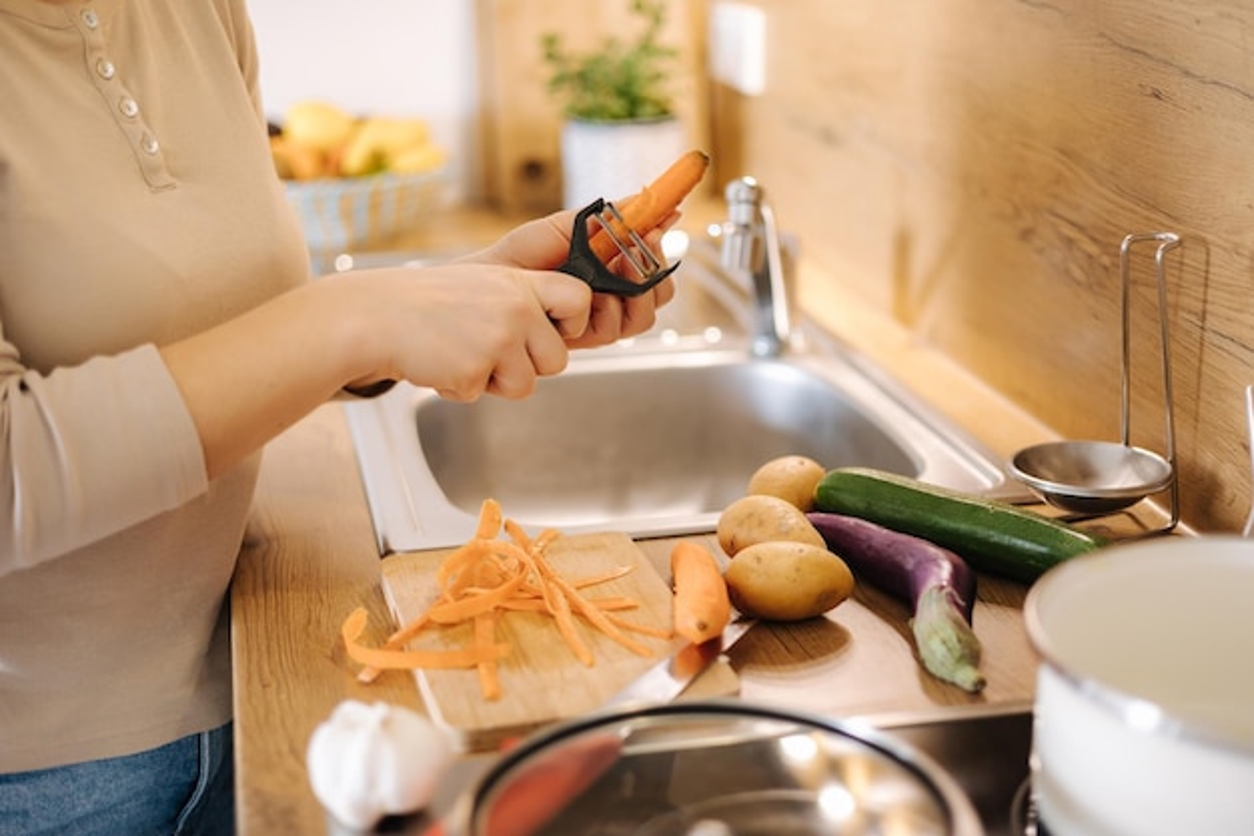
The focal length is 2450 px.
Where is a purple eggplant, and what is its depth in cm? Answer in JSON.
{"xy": [916, 588], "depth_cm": 143.2}
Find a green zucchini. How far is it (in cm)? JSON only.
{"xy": [956, 522], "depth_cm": 148.5}
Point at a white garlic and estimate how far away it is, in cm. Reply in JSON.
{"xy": [375, 762], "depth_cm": 119.4}
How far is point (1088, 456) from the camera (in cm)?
160.6
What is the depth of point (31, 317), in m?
1.399
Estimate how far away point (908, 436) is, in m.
1.758
